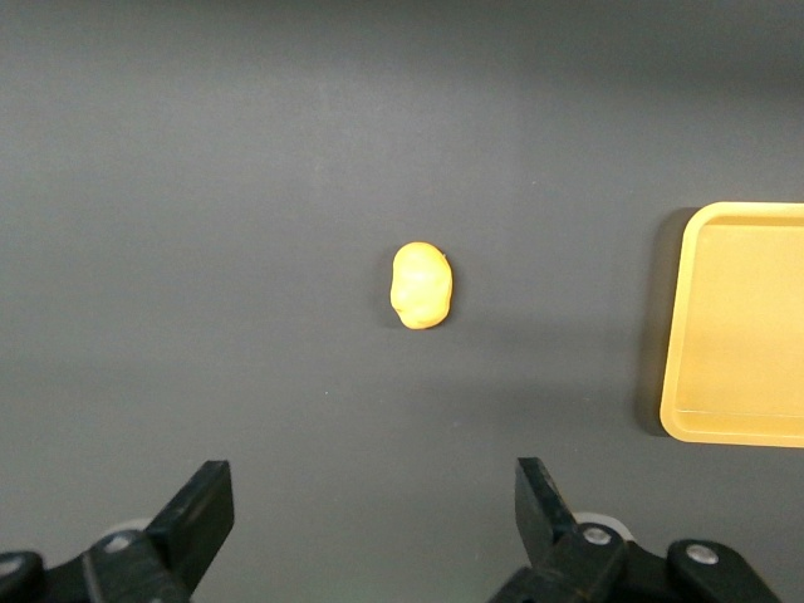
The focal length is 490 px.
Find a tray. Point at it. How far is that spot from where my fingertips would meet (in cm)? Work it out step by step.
Where the fingertips would meet: at (375, 491), depth ≈ 16.4 cm
Tray: at (740, 325), depth ≈ 52.5 cm
Forward = object depth − fingertip depth = 52.5 − 16.4 = 36.1 cm
Right of the fingertips ≈ 37.5 cm
Down from the fingertips ≈ -4.1 cm
Straight-line distance = √(forward² + right² + down²) = √(36.1² + 37.5² + (-4.1)²) = 52.2 cm
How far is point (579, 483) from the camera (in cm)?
58.1
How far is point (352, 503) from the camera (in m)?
0.610
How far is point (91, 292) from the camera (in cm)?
58.4
